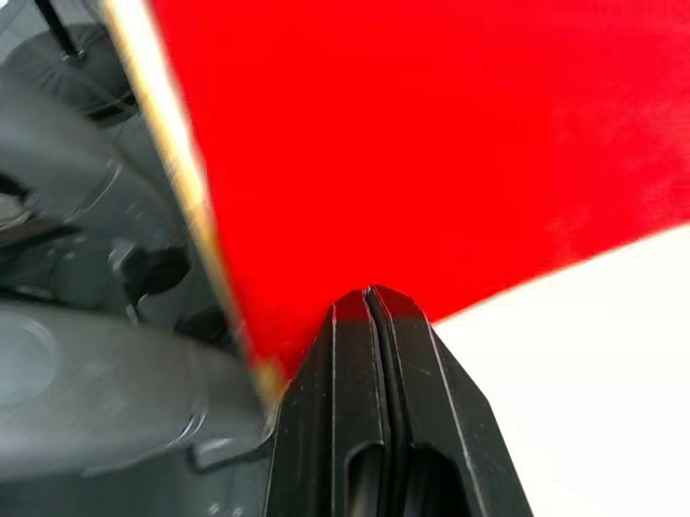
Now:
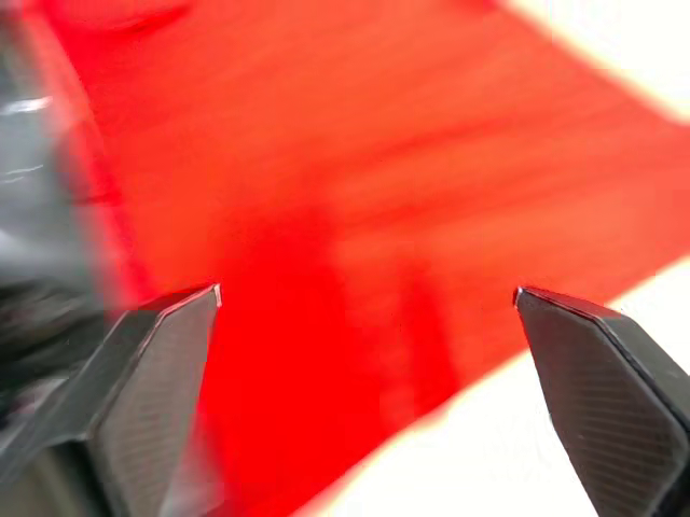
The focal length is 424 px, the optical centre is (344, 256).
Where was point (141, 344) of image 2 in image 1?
on the gripper
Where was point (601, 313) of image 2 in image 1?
on the gripper
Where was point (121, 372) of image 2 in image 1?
on the gripper
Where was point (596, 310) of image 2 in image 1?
on the gripper
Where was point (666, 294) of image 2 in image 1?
out of view
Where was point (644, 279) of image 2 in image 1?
out of view
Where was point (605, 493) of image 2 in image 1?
on the gripper
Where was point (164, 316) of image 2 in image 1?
on the gripper
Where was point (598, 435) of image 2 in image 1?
on the gripper
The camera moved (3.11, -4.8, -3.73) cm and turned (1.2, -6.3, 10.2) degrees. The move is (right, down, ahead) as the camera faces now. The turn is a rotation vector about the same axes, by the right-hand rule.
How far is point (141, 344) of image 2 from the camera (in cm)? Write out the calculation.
Same point in image 1: it moves with the camera, so can't triangulate
Depth ≈ 6.4 cm
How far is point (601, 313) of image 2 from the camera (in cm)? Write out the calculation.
Same point in image 1: it moves with the camera, so can't triangulate
Depth ≈ 7.5 cm
